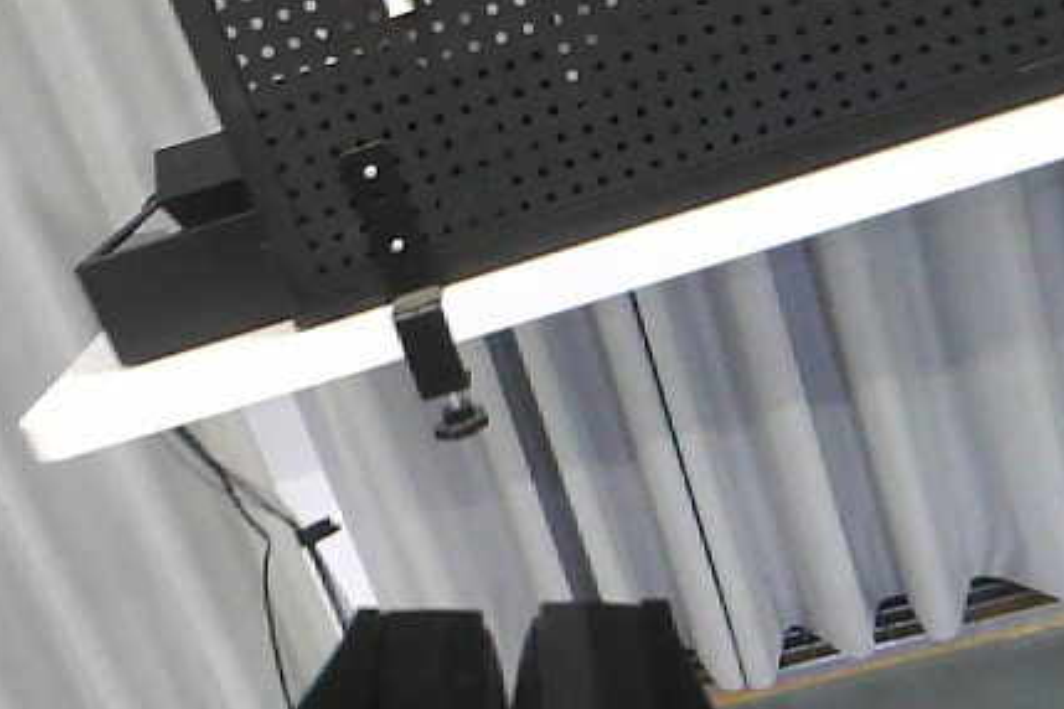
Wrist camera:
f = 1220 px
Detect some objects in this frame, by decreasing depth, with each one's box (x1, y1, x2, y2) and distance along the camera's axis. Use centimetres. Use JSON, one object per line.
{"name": "black box", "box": [77, 208, 288, 364], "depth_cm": 76.5}
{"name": "black clamp", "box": [340, 141, 489, 441], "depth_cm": 71.0}

